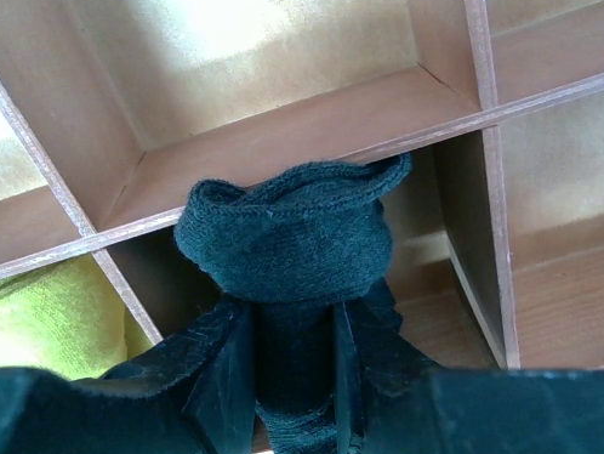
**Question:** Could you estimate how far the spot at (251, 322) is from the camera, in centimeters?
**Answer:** Approximately 10.0 centimeters.

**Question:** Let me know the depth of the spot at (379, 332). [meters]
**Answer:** Depth: 0.094 meters.

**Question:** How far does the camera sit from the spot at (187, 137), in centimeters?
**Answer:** That's 18.6 centimeters.

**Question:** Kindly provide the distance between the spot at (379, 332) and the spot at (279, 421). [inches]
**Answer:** Somewhere around 1.4 inches.

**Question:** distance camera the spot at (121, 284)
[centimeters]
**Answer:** Close to 14.3 centimeters.

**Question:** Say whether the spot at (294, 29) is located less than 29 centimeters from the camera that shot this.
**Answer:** Yes

